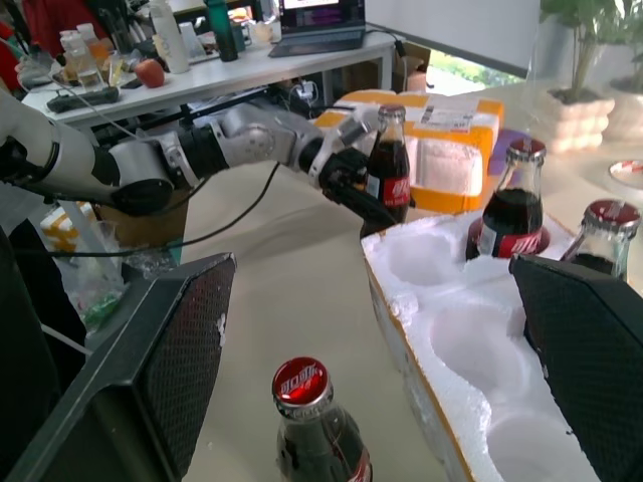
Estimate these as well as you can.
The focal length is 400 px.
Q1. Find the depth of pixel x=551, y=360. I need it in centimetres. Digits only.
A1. 8.4

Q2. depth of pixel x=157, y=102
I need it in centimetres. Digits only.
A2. 128.0

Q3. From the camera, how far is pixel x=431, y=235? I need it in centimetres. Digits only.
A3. 35.8

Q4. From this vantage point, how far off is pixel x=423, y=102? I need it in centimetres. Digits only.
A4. 58.0

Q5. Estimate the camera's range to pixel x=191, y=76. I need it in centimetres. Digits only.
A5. 138.7

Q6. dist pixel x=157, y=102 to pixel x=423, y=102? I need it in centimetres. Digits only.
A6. 100.1

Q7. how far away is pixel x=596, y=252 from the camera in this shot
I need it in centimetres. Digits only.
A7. 24.1

